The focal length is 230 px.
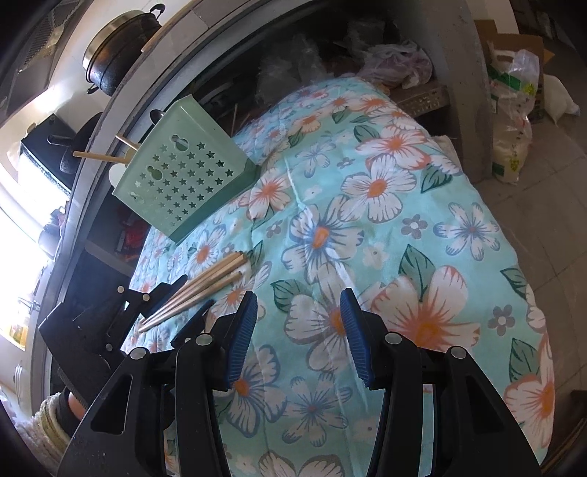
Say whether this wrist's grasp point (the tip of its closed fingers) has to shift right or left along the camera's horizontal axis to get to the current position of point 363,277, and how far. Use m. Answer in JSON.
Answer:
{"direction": "right", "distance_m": 0.039}

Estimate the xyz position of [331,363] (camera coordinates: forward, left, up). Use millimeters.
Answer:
(118, -19, -72)

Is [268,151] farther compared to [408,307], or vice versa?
[268,151]

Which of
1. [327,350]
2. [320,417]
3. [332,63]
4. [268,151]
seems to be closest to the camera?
[320,417]

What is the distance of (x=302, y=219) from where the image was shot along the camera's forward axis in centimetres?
18.6

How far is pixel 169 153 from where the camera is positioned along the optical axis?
0.221 meters

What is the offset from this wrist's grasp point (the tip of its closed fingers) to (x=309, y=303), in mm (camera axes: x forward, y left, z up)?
(16, -5, -4)

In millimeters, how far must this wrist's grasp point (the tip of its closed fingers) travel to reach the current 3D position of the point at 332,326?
24

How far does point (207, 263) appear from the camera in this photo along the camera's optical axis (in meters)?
0.227

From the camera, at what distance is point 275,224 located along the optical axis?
20.1cm

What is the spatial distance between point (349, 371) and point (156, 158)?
0.956 feet

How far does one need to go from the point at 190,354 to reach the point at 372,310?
0.100 metres

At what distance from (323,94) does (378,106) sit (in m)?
0.124

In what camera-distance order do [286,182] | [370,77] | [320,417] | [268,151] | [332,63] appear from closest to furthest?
[320,417], [286,182], [268,151], [370,77], [332,63]

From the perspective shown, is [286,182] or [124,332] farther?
[286,182]

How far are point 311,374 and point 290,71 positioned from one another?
2.013 feet

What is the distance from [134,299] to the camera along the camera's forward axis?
0.161m

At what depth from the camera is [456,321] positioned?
3.66 inches

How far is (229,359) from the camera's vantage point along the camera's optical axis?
2.71 inches

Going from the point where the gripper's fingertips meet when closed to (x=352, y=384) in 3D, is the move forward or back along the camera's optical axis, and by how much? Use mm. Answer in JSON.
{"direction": "back", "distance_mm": 24}

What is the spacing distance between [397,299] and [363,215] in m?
0.066

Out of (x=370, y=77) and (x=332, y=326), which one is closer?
(x=332, y=326)

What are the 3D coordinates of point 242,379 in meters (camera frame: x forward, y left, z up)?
(0.136, 0.041, -0.099)

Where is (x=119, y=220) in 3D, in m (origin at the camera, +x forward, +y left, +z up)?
(0.824, 0.864, 0.101)

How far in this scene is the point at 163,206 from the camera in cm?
27.4

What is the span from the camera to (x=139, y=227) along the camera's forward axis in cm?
85.3

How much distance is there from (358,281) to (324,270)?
0.085 ft
